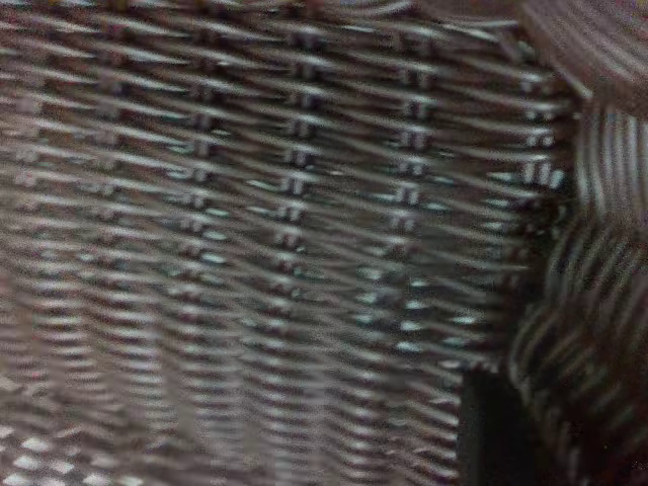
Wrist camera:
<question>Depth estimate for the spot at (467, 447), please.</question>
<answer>12.3 centimetres, roughly.</answer>
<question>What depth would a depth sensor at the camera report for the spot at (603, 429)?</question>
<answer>Somewhere near 10.6 centimetres.</answer>
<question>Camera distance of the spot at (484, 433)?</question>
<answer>Roughly 10.4 centimetres from the viewpoint.</answer>
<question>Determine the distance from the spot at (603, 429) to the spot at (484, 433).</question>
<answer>About 2.1 centimetres apart.</answer>
